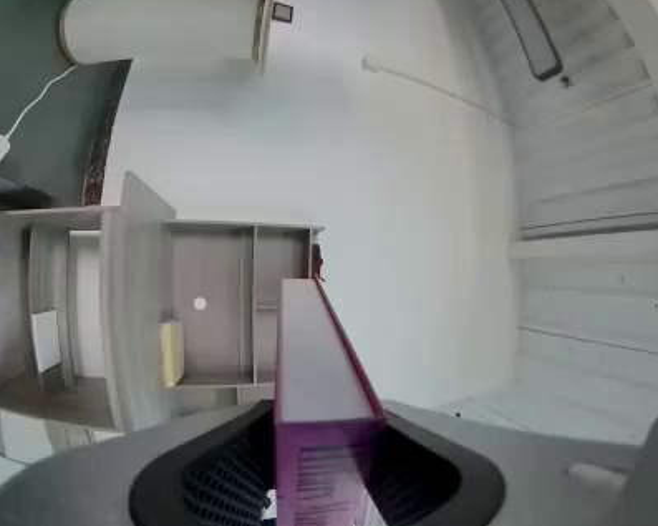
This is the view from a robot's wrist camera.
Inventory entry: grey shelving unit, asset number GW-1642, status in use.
Query: Find the distance between the spot at (320, 425) and the camera.
Result: Somewhere near 7.3 cm.
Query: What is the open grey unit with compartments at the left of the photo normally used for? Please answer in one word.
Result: Storage
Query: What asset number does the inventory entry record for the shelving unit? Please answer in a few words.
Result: Asset number GW-1642
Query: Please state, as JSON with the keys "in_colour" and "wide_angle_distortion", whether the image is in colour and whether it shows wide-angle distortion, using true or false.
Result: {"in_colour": true, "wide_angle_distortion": true}
Query: What depth would a depth sensor at the camera report for pixel (406, 377)?
Result: Pixel (406, 377) sits about 42.6 cm away.
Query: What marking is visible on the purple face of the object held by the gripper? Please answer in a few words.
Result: Rows of printed lines
